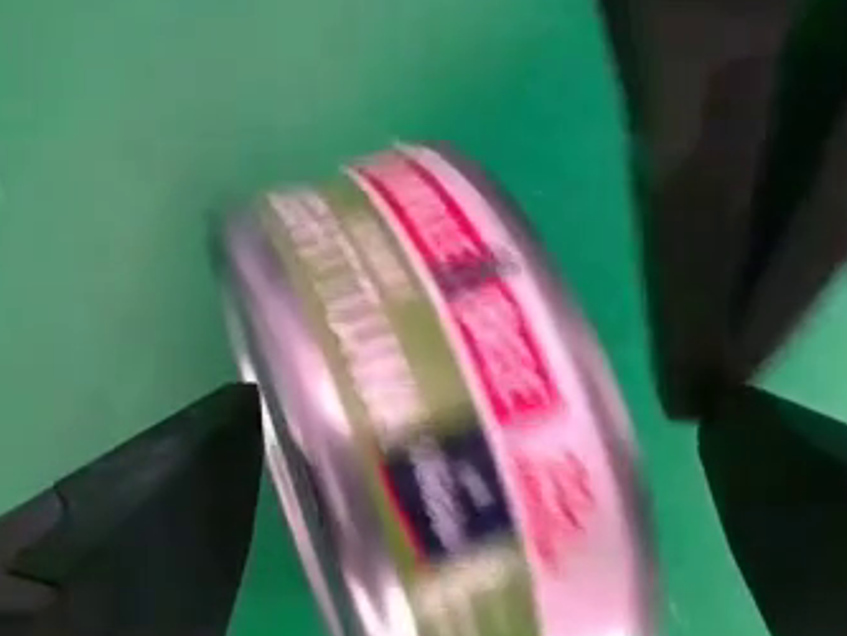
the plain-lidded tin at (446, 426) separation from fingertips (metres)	0.022
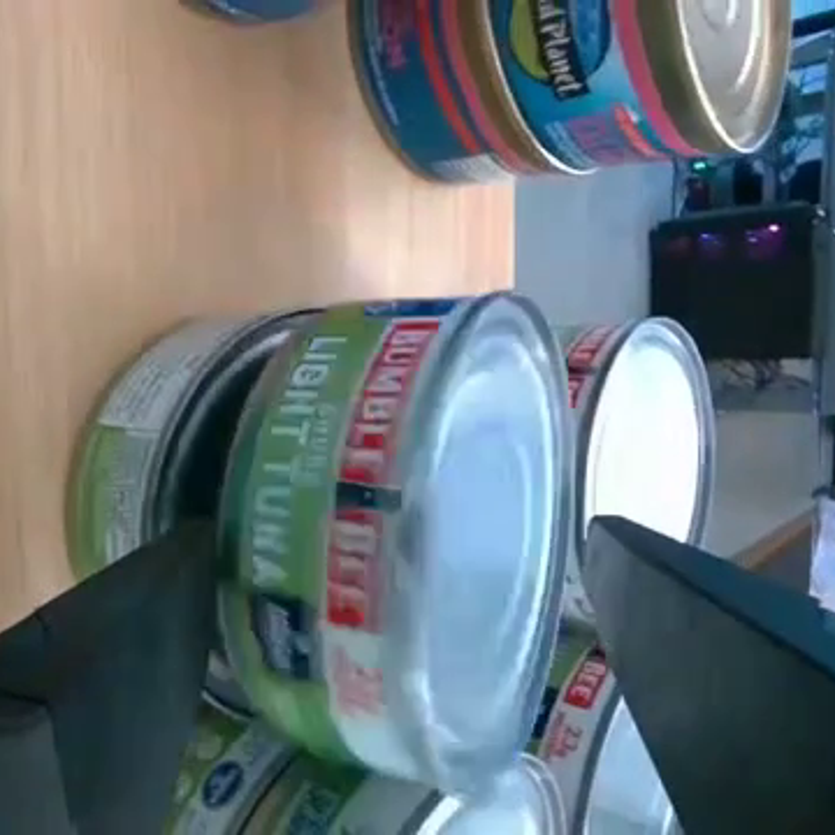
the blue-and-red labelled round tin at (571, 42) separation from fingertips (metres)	0.123
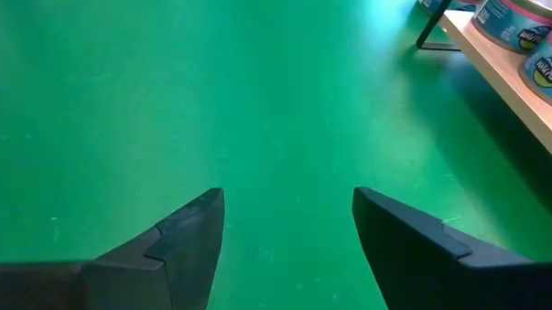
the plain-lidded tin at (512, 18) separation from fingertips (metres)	0.313
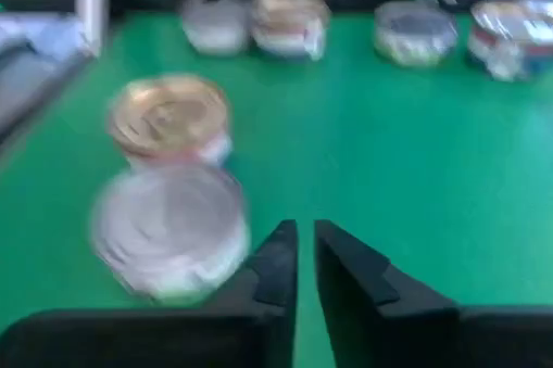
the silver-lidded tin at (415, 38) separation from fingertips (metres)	0.324
